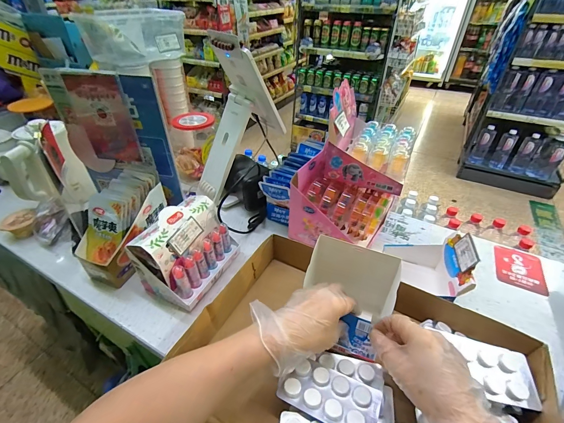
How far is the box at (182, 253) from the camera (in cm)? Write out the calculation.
Edge pixels: (140, 281), (216, 207)
Real span ~ 18.6 cm
Span in the image = sqrt((216 - 140)**2 + (281 - 207)**2) = 106 px
Focal length ~ 280 px
Distance = focal length * real span / span in the image = 280 * 18.6 / 106 = 49.1 cm
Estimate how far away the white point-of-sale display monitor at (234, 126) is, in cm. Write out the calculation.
Edge pixels: (228, 33), (217, 204)
Real span ~ 39.4 cm
Span in the image = sqrt((228 - 217)**2 + (204 - 33)**2) = 171 px
Distance = focal length * real span / span in the image = 280 * 39.4 / 171 = 64.5 cm
